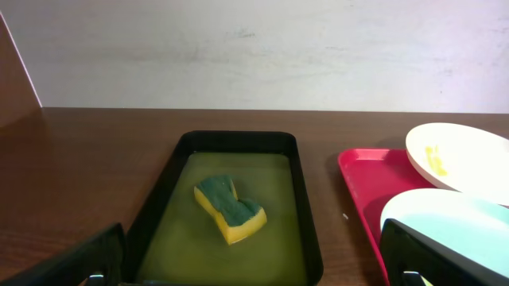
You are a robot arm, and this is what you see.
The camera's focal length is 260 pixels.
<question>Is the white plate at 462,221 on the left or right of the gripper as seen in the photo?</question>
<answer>right</answer>
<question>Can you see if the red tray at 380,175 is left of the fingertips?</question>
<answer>no</answer>
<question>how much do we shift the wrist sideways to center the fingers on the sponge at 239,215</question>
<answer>left 1.8 cm</answer>
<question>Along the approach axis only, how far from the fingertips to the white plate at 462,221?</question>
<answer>17.3 cm</answer>
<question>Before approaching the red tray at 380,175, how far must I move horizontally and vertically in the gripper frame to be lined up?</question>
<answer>right 19.4 cm and down 14.8 cm</answer>
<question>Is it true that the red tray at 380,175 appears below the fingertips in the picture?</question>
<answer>no</answer>
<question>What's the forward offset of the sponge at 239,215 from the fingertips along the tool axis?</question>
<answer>15.7 cm</answer>
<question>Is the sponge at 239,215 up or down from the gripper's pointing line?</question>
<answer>down</answer>
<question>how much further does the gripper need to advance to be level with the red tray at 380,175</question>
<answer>26.7 cm</answer>
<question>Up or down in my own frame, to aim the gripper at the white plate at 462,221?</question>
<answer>down</answer>
